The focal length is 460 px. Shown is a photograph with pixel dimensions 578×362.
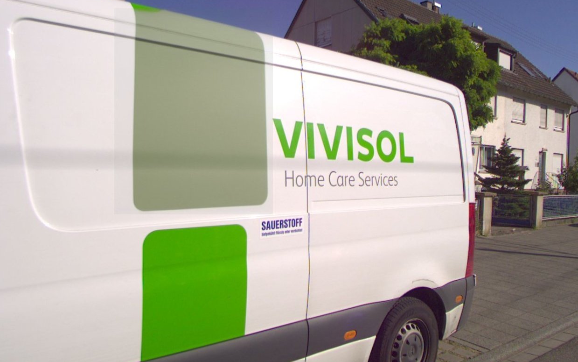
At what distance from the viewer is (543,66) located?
1221 inches

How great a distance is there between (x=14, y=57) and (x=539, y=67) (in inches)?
1370

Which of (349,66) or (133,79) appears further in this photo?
(349,66)

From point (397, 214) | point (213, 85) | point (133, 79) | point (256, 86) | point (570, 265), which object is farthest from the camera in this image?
point (570, 265)

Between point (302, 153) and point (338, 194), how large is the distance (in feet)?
1.14

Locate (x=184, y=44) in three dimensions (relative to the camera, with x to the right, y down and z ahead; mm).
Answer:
(-493, -620, 2194)

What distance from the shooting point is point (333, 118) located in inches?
109

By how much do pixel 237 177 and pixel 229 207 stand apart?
0.48 ft

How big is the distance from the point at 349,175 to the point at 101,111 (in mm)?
1465

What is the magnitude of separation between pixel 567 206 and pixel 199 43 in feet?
50.8

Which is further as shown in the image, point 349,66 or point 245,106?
point 349,66

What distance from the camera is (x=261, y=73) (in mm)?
2459

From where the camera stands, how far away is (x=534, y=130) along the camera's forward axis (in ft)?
85.0

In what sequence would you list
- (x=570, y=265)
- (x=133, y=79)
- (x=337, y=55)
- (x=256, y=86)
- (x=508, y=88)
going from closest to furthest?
(x=133, y=79) < (x=256, y=86) < (x=337, y=55) < (x=570, y=265) < (x=508, y=88)

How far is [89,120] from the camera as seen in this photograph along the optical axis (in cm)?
190

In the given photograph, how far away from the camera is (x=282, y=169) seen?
250 centimetres

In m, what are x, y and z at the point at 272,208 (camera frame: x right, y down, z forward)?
(-0.09, 0.14, 2.45)

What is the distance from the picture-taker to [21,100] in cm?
173

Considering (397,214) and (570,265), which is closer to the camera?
(397,214)

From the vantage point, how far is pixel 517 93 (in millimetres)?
24673

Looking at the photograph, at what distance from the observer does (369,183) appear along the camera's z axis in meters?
2.92

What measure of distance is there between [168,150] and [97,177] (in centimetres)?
33

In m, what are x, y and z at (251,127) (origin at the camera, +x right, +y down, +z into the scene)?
(-0.19, -0.26, 2.38)
